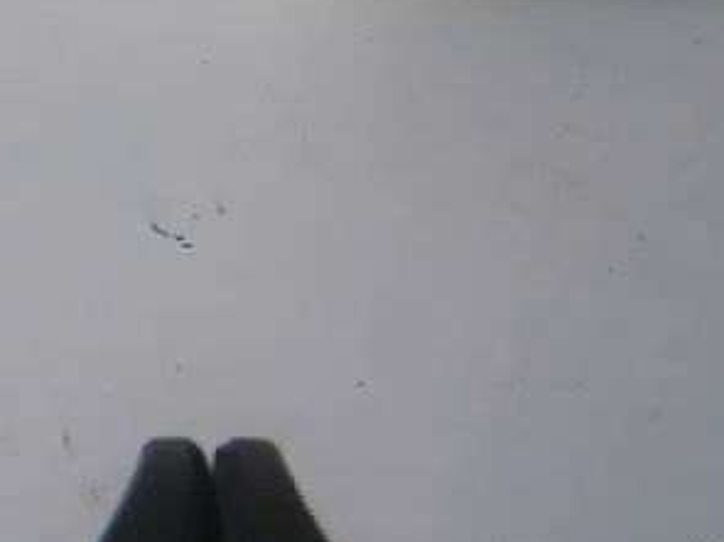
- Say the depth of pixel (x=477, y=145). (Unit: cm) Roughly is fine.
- approx. 35 cm
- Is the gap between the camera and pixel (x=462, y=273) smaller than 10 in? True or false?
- false
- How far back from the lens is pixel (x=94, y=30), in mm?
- approx. 382 mm
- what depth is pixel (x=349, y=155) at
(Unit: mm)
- approx. 343 mm
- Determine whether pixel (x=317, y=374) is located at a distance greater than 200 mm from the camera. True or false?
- true
